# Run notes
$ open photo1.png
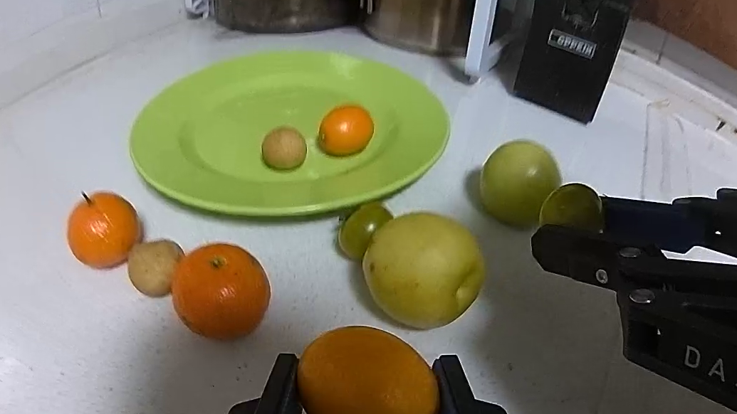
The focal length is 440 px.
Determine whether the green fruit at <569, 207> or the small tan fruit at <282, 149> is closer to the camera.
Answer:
green fruit
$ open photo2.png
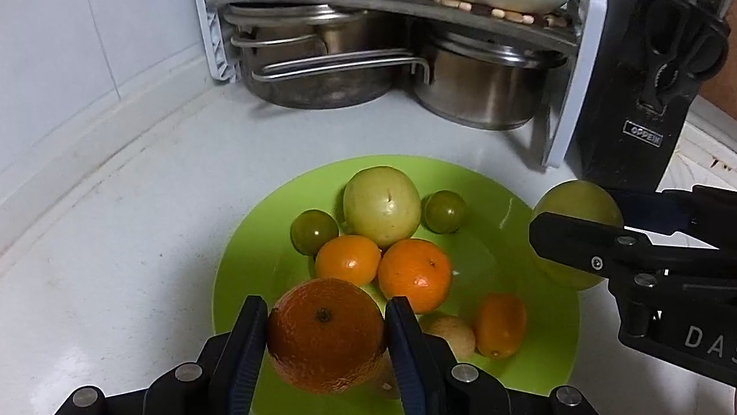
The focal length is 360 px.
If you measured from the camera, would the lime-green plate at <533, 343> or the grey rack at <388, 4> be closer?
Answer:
lime-green plate
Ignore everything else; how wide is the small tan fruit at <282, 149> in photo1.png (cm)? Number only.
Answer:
2.7
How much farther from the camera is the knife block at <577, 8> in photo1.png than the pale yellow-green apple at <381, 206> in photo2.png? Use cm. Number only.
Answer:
9.4
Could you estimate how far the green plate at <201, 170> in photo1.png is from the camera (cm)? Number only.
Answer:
25.0
